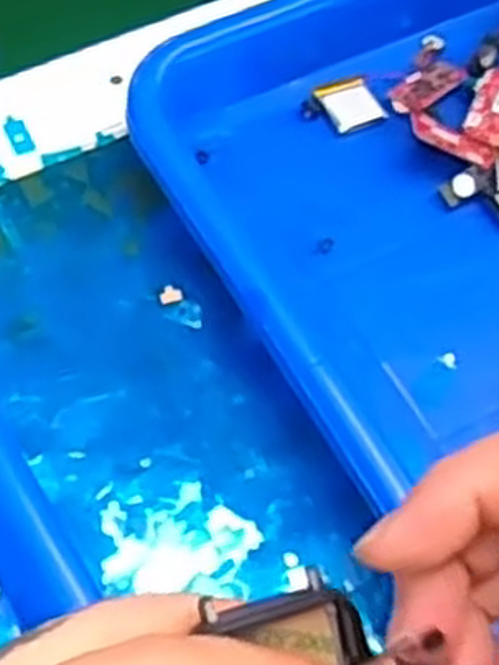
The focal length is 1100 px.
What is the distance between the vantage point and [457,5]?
1.352 ft

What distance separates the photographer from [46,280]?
353 millimetres

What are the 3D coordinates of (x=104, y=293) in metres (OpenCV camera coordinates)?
(-0.047, -0.012, 0.353)

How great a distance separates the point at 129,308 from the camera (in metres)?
0.35

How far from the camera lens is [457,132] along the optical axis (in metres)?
0.38

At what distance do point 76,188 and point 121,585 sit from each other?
13.9 centimetres

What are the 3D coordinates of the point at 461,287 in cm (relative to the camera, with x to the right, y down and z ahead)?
(6.8, -1.4, 36.0)

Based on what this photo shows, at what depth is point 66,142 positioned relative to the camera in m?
0.38

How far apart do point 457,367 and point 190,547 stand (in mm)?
100

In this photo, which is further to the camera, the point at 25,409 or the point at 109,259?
the point at 109,259

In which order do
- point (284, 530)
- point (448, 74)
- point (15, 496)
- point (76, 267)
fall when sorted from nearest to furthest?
point (15, 496), point (284, 530), point (76, 267), point (448, 74)

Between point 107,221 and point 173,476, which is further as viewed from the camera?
point 107,221

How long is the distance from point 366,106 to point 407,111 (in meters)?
0.01

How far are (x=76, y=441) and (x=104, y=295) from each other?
5.3 centimetres

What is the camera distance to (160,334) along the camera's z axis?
349 millimetres

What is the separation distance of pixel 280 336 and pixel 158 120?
0.273ft

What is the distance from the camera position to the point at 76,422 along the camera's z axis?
32.6cm

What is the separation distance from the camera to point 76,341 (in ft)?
1.12

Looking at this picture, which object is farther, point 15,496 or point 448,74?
point 448,74

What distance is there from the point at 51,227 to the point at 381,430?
127mm

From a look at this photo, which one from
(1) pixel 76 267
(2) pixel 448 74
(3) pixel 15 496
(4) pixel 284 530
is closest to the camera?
(3) pixel 15 496

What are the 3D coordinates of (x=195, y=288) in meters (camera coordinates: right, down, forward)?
(-0.018, -0.014, 0.356)

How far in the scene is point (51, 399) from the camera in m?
0.33
